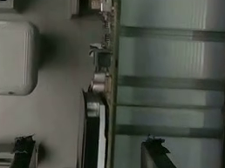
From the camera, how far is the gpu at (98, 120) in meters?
0.20 meters.
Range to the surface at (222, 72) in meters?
0.29 meters.
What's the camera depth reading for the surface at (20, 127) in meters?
0.27 meters.
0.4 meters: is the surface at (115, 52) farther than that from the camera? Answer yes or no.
No.
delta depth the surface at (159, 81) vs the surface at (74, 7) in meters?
0.06 meters.
